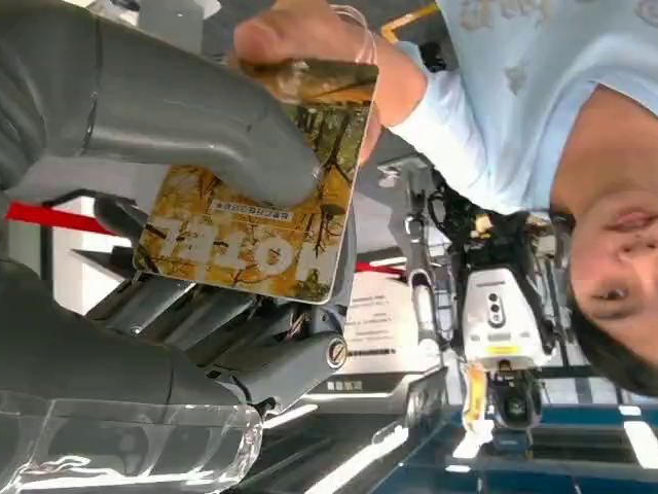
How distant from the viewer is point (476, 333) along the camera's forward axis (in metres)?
1.762

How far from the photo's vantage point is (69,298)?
3322mm

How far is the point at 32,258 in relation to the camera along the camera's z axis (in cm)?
342.0

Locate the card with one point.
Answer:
(257,221)

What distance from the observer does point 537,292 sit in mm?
1742
